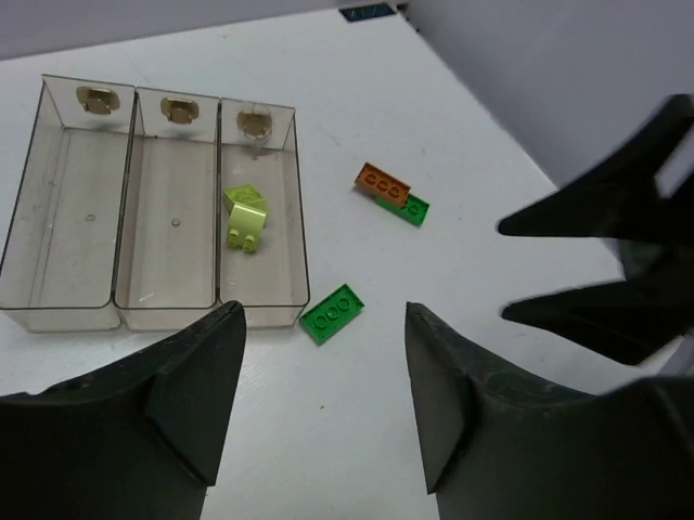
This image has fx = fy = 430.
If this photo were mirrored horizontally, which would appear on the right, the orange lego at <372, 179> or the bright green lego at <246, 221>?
the bright green lego
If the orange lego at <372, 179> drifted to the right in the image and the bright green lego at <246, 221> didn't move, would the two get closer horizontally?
no
